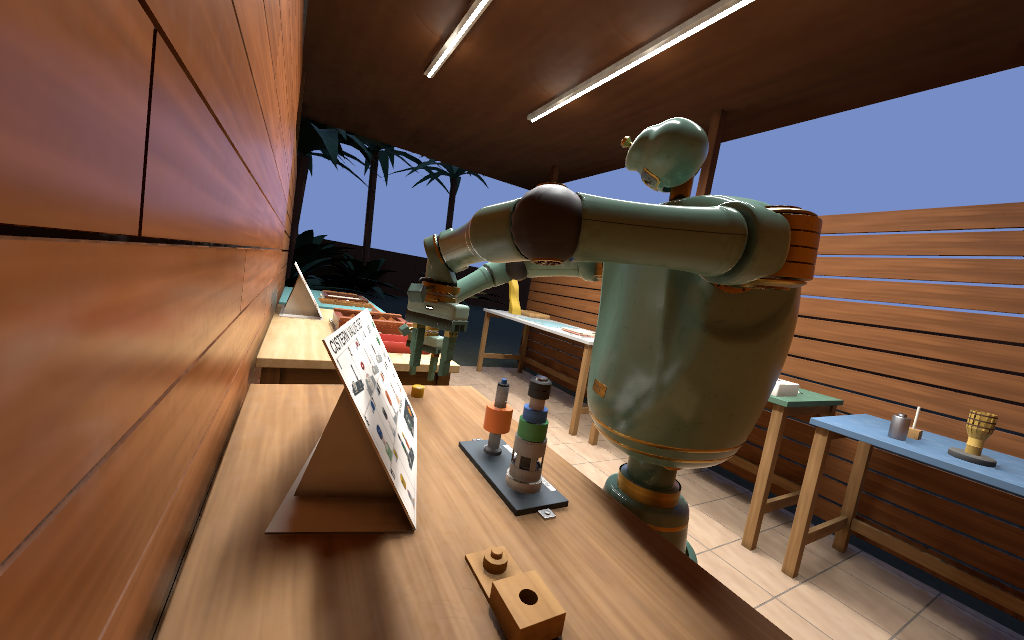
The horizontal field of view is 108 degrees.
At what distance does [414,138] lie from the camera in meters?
4.931

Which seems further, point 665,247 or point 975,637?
point 975,637

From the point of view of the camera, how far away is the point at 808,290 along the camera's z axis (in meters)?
2.393

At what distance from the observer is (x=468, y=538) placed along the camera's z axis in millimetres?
548

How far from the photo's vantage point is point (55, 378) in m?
0.180

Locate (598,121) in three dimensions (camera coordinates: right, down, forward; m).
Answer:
(0.831, -1.907, 3.621)

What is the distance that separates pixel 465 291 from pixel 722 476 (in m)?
2.689

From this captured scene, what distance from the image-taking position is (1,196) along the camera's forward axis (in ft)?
0.445

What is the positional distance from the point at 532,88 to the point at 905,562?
158.86 inches

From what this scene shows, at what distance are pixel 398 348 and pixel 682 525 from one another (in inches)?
43.39

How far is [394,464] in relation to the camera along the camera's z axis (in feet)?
1.859

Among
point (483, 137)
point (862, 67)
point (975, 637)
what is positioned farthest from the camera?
point (483, 137)

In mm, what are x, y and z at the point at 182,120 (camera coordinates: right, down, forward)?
(-274, -166, 313)

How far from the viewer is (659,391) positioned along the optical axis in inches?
24.33

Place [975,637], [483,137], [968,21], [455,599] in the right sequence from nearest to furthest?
[455,599], [975,637], [968,21], [483,137]

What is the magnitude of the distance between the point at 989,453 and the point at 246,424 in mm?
2747

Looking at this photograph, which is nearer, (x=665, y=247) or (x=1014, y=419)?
(x=665, y=247)

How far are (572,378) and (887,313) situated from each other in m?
2.597

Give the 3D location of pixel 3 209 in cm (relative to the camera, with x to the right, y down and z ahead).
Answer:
(-18.5, -4.0, 13.7)

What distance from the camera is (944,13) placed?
1.882 m

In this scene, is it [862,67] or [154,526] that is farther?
[862,67]

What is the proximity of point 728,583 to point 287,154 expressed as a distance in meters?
2.824

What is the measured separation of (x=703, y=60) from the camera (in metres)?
2.518
